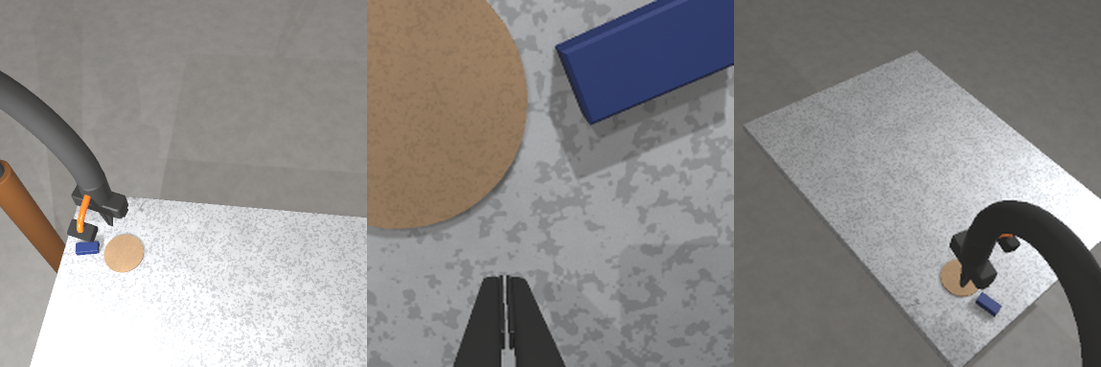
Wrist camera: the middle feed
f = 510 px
(1) From the spot at column 426, row 61, how far is the coaster at column 389, row 92? I need it in cm.
Solution: They're about 1.7 cm apart.
(2) Checking: how far is the coaster at column 389, row 92 from my camera right now? I need it in cm.
Solution: Maybe 17.2 cm.
(3) Quick one: depth of the spot at column 522, row 59? I need it in cm.
Solution: 17.8 cm or so.
(4) Camera distance of the spot at column 625, row 363? I need it in cm.
Solution: Somewhere near 23.3 cm.
(5) Report the depth value at the block at column 656, row 48. I need it in cm.
Solution: 16.4 cm, roughly.
(6) Between the spot at column 719, row 203 and the spot at column 426, row 61, which is nearer the lens?
Solution: The closer one is the spot at column 426, row 61.
(7) What depth does the camera see the spot at column 733, row 194 at? I need it in cm.
Solution: 20.8 cm, roughly.
(8) Estimate the distance from the camera to the spot at column 507, row 269. I need it in cm.
Solution: Its depth is about 20.9 cm.
